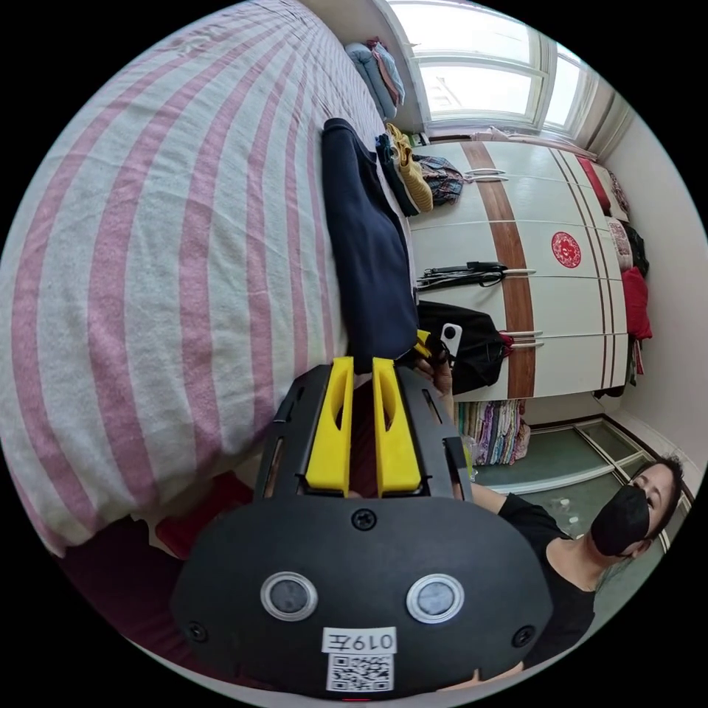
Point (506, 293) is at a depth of 1.42m.
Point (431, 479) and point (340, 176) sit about 0.29m from each other.
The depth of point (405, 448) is 0.07m.
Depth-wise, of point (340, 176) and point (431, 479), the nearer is point (431, 479).
